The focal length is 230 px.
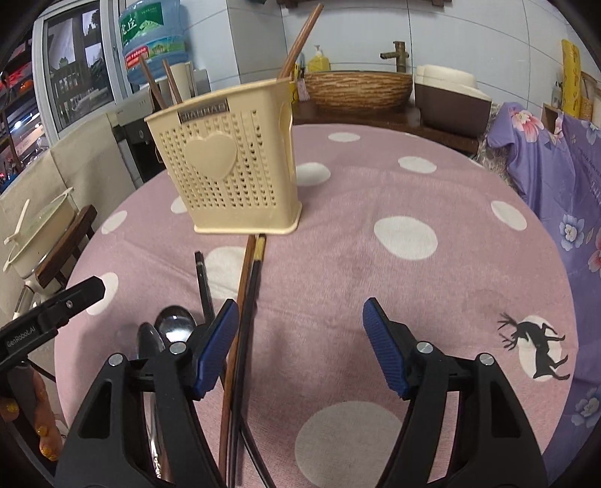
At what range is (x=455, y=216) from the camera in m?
0.238

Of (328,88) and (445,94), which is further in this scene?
(328,88)

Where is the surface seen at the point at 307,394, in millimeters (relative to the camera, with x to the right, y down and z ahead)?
(4, 100, 128)

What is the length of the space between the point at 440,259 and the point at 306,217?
15.3 centimetres

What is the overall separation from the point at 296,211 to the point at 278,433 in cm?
21.7

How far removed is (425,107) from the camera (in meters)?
0.472

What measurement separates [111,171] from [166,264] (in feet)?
2.863

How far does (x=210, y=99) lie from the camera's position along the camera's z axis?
0.152 metres

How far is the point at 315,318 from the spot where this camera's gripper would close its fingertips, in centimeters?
4.9

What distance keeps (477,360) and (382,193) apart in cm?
25.1

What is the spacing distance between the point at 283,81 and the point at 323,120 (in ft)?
1.683

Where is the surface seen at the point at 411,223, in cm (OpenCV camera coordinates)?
(12.3, -2.2, 23.7)

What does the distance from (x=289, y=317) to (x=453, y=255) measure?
6.65 inches

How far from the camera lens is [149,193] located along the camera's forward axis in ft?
1.291

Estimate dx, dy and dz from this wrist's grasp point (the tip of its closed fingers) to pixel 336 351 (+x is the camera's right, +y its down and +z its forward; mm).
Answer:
(24, 40, 20)

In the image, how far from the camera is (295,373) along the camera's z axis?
0.461 feet

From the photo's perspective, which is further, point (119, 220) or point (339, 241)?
point (119, 220)

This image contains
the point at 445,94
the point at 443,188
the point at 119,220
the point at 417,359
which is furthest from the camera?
the point at 445,94

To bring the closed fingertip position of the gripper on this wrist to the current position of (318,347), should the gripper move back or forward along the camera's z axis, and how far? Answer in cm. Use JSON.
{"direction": "forward", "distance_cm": 2.4}

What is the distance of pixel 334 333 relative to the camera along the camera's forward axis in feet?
0.524

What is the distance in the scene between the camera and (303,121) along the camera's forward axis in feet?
2.099

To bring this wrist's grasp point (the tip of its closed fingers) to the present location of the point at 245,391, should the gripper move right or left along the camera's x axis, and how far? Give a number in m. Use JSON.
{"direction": "left", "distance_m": 0.039}

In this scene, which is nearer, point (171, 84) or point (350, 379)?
point (350, 379)

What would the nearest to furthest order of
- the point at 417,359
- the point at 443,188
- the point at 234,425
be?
the point at 417,359 < the point at 234,425 < the point at 443,188

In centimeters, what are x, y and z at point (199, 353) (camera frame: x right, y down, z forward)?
(-3.8, 4.1, 7.3)

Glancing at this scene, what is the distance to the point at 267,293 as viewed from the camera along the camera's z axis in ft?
0.634

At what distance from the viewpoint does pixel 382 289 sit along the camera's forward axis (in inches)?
7.16
